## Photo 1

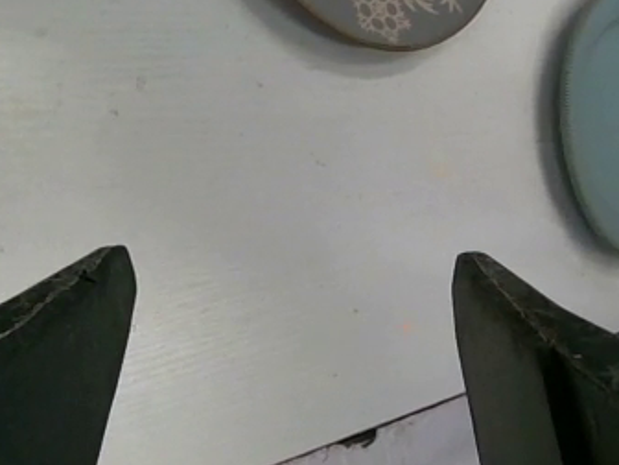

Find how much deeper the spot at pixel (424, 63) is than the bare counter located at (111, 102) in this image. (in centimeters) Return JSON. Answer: {"value_cm": 11.2}
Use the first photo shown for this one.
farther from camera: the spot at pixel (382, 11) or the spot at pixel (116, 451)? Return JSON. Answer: {"value": "spot at pixel (382, 11)"}
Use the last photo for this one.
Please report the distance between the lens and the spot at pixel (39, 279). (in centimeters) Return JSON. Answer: {"value_cm": 31.8}
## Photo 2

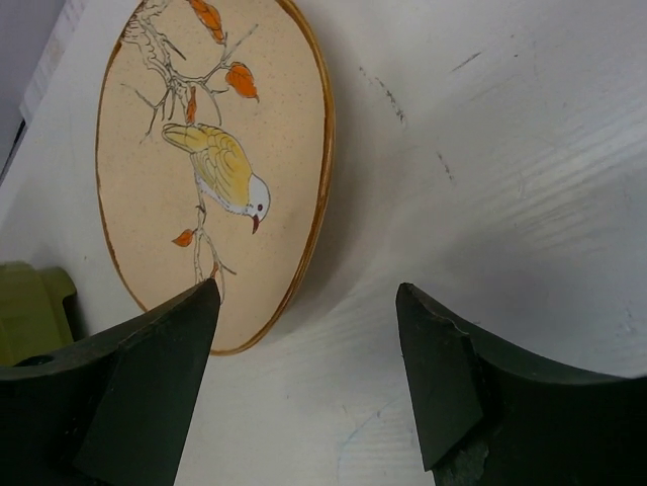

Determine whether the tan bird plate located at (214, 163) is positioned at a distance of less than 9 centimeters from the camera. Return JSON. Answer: {"value": false}
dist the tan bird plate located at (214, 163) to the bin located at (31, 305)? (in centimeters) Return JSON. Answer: {"value_cm": 24.0}
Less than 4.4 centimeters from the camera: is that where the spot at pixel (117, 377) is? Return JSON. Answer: {"value": false}
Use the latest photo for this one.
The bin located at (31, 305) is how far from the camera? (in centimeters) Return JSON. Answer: {"value_cm": 33.4}
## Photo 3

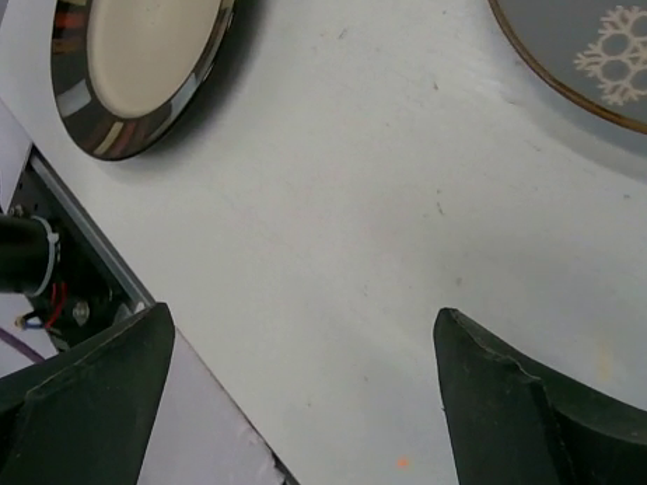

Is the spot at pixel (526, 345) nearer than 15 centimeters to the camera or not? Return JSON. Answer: {"value": false}
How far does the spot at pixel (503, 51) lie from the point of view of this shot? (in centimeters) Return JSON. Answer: {"value_cm": 23.3}
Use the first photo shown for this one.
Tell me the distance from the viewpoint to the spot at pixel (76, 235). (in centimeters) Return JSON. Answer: {"value_cm": 32.6}
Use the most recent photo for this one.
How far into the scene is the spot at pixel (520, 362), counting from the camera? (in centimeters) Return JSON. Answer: {"value_cm": 10.3}
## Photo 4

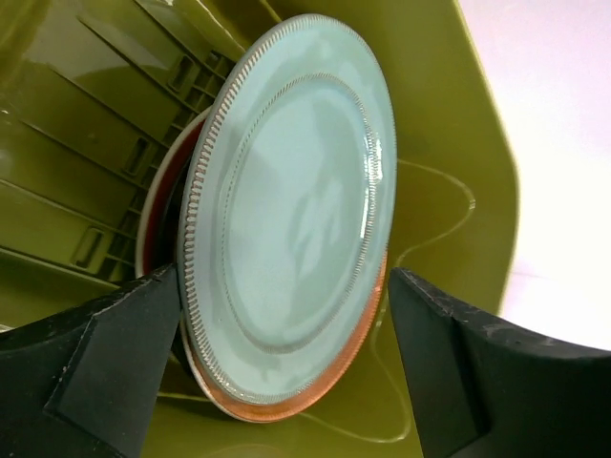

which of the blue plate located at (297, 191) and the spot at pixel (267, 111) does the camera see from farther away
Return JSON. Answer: {"value": "blue plate located at (297, 191)"}
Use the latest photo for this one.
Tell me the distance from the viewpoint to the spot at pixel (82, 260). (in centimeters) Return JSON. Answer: {"value_cm": 22.4}
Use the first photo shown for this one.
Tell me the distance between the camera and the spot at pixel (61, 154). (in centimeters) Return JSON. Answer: {"value_cm": 32.2}
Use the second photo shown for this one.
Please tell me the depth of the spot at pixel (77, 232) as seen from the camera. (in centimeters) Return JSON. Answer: {"value_cm": 36.0}
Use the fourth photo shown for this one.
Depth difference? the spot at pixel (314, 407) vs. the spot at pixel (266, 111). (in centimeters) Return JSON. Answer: {"value_cm": 14.1}
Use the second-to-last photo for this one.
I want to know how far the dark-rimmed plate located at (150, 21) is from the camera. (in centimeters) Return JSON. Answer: {"value_cm": 38.6}
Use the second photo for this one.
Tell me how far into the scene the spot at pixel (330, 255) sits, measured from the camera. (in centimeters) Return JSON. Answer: {"value_cm": 19.0}
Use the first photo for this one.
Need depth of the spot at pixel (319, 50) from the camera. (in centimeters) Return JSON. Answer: {"value_cm": 40.0}
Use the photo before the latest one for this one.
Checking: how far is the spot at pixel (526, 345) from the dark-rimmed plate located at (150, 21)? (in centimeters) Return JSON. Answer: {"value_cm": 32.8}
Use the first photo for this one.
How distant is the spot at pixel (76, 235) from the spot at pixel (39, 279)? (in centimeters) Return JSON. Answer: {"value_cm": 2.5}
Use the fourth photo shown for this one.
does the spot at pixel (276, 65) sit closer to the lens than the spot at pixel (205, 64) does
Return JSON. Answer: {"value": true}
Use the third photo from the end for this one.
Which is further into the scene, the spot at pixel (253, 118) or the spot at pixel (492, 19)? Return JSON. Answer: {"value": "spot at pixel (253, 118)"}
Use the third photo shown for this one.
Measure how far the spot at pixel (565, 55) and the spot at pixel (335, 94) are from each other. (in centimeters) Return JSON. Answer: {"value_cm": 12.0}
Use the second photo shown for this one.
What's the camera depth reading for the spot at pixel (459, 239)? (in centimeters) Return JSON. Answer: {"value_cm": 15.3}
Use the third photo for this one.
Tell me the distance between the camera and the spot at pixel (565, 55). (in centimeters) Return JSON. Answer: {"value_cm": 20.0}
